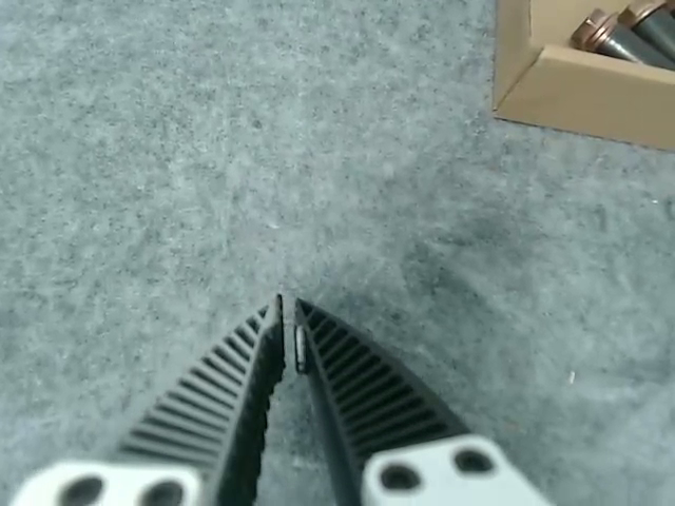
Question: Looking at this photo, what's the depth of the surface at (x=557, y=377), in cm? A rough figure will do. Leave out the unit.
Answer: 16

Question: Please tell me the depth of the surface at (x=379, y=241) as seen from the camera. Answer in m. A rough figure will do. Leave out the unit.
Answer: 0.17

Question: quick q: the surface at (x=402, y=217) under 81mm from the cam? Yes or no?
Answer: No.

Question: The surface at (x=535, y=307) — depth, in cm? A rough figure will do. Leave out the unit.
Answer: 16

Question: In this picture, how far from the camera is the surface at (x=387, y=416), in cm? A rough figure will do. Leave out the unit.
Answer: 9

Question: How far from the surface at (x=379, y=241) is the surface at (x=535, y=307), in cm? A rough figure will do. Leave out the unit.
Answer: 6

